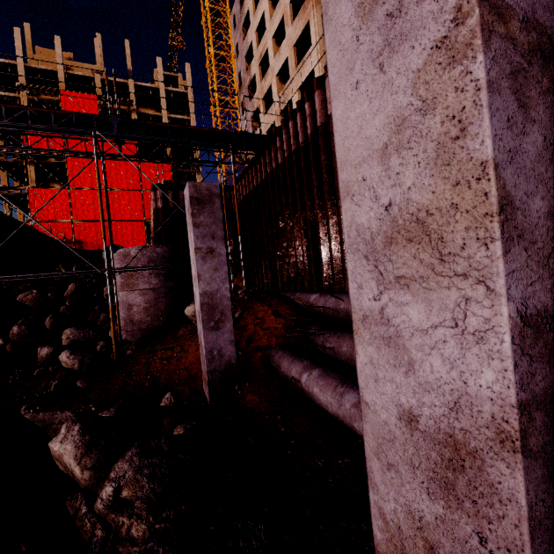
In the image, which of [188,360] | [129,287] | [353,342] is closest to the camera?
[353,342]

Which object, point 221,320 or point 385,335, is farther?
point 221,320

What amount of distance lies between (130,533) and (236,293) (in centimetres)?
927

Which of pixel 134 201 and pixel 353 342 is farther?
pixel 134 201

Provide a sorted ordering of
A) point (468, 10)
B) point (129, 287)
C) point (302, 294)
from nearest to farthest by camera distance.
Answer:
point (468, 10) < point (302, 294) < point (129, 287)

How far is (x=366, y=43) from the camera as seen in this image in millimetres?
1036

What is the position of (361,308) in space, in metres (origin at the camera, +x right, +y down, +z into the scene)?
(0.36, 0.13, 1.19)

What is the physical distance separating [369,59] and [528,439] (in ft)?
4.21

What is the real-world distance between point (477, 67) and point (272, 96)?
39065mm

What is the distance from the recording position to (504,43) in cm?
75

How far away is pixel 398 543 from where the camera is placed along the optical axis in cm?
112

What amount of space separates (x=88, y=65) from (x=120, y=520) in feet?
185

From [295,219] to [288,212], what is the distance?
0.57 meters

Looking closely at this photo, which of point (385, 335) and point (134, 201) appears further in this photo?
point (134, 201)

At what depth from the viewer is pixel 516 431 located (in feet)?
2.34

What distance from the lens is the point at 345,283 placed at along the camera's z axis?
711 centimetres

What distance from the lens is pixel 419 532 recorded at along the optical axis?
40.3 inches

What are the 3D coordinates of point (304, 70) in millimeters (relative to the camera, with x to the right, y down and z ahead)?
(2425, -18027, 24574)

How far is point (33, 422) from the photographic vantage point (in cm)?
331

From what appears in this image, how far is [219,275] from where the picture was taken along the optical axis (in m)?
5.44

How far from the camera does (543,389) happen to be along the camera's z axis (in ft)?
2.51

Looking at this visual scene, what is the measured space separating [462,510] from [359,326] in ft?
2.12

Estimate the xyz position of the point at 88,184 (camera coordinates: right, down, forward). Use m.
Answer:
(-23.33, -11.47, 34.64)
